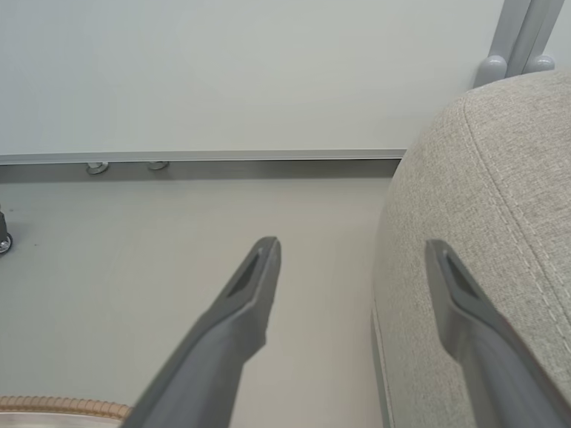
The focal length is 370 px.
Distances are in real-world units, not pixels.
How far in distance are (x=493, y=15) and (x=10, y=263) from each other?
30.71 inches

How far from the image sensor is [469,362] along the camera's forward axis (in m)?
0.071

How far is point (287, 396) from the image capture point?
42.0 centimetres

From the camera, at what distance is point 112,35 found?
49.6 cm

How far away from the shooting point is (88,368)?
475 millimetres

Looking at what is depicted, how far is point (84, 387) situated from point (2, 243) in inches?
11.55

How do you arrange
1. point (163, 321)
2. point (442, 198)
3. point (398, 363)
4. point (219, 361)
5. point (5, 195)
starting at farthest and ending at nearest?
point (5, 195) → point (163, 321) → point (398, 363) → point (442, 198) → point (219, 361)

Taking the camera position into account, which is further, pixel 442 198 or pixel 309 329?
pixel 309 329

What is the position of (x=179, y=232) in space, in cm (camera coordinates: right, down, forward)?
(-16.8, 3.0, 61.5)

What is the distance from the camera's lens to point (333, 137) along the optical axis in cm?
58.4

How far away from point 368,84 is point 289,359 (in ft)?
1.277

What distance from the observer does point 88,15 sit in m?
0.480

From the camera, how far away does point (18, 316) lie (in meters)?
0.539

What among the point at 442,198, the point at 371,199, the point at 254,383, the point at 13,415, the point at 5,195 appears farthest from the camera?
the point at 5,195

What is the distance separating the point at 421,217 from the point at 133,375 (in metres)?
0.410

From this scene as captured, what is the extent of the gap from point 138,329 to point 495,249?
0.469m

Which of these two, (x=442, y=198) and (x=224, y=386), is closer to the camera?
(x=224, y=386)

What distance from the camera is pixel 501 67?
1.512ft

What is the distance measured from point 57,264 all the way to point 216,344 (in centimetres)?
61.6

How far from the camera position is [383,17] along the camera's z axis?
44.6 cm

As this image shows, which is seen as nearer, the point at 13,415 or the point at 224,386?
the point at 224,386

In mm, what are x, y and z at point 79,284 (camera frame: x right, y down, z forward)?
(-295, 103, 564)

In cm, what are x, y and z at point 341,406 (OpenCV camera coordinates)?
(6.4, 22.0, 40.3)
